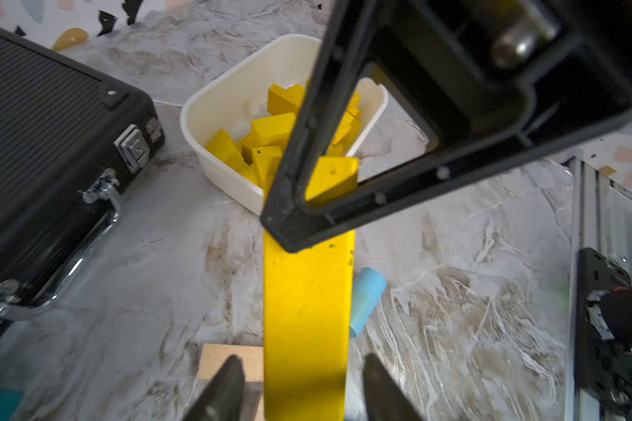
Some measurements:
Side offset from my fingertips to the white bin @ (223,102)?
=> 9.1 cm left
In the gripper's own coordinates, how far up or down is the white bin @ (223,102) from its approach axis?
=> 8.1 cm up
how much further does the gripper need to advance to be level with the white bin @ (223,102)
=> 24.7 cm
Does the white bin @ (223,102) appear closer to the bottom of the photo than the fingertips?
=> no
